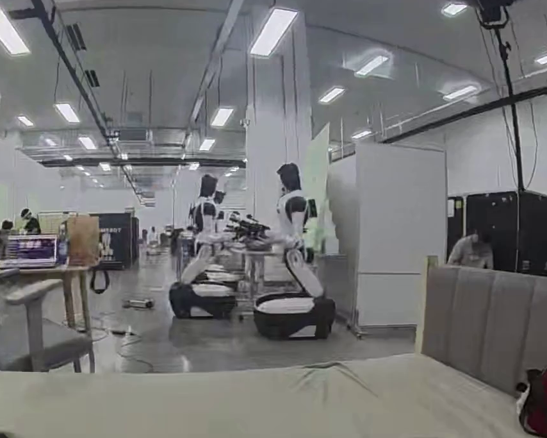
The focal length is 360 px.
Estimate depth: the spot at column 306, row 16.
a) 202 centimetres
b) 360 centimetres
c) 644 centimetres
Answer: c
Please report the distance between the lens and the spot at column 92, row 362.
a) 530 centimetres
b) 216 centimetres
c) 338 centimetres
d) 830 centimetres
Answer: b
does the camera sit more than 2000 centimetres from the spot at column 380, row 108
a) Yes
b) No
Answer: b
